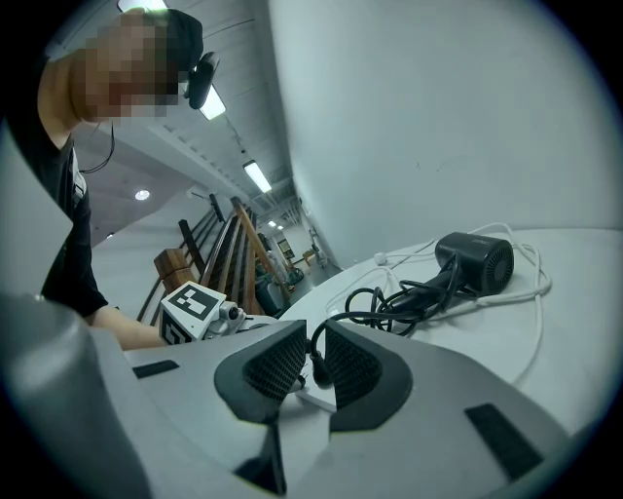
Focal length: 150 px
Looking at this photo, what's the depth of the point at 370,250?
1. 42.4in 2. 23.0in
1
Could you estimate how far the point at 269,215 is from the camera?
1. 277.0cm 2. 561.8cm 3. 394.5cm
3
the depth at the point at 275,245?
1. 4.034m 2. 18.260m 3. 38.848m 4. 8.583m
1
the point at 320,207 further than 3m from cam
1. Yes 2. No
2
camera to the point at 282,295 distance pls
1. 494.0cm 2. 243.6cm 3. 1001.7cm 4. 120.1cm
2
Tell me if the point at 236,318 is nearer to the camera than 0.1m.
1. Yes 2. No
2
